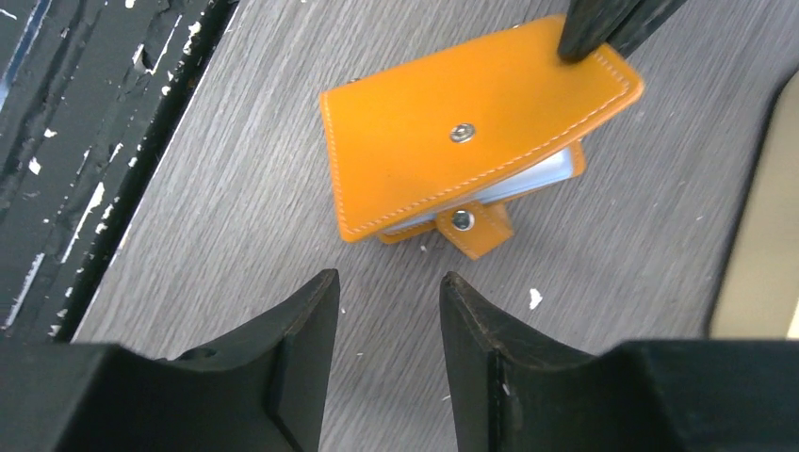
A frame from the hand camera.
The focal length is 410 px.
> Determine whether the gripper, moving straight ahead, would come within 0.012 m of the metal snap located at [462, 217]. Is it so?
no
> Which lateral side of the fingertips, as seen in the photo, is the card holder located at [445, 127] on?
right
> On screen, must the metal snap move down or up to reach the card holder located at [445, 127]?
up
